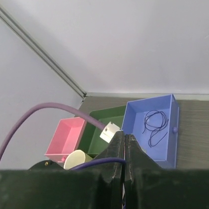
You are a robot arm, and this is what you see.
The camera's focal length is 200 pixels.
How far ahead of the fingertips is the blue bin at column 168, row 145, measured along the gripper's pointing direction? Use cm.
19.4 cm
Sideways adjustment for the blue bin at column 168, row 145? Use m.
0.108 m right
